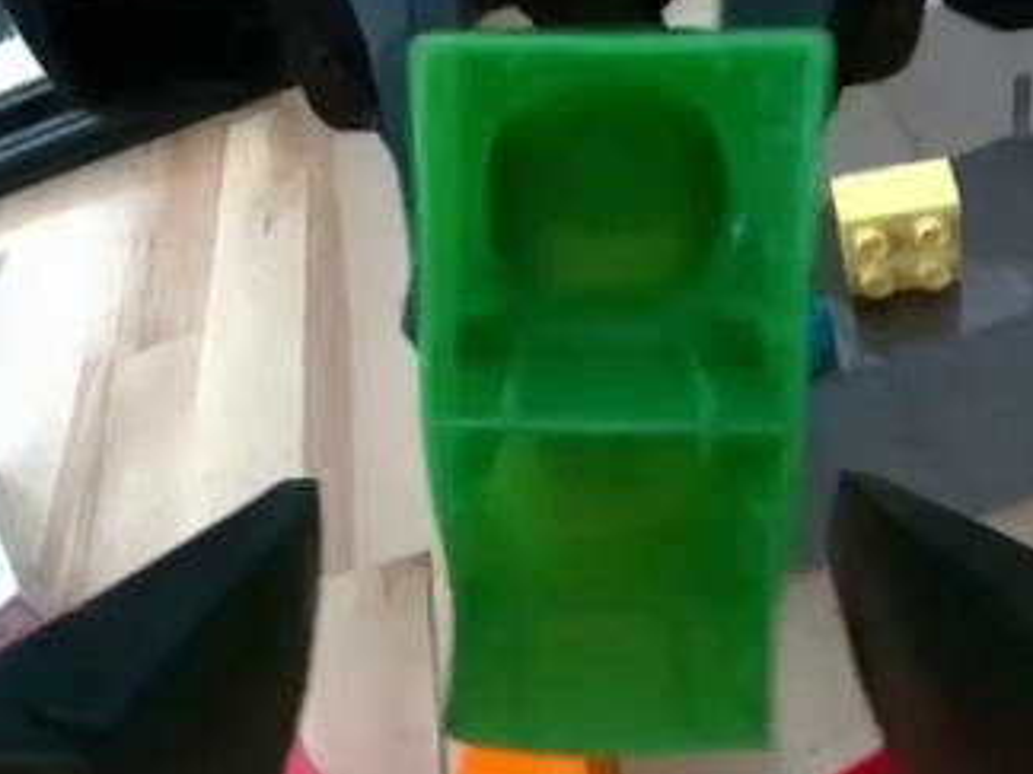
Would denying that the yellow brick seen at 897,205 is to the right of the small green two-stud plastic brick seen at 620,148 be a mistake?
yes
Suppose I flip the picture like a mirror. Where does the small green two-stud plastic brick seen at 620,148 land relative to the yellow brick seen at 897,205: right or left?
right
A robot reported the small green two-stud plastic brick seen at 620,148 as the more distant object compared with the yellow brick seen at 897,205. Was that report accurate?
no
